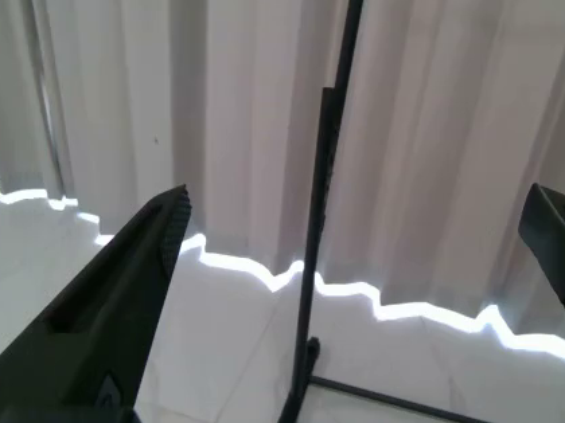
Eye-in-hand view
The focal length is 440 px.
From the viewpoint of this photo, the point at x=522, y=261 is 110.5 centimeters away.
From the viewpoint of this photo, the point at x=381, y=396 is 106.4 centimeters away.
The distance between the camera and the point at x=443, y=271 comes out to 117.5 centimeters.
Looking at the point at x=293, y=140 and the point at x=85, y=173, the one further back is the point at x=85, y=173.
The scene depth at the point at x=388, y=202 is 115.2 centimeters.
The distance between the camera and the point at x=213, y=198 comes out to 130.5 centimeters.
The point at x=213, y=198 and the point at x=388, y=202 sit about 50.5 centimeters from each other.
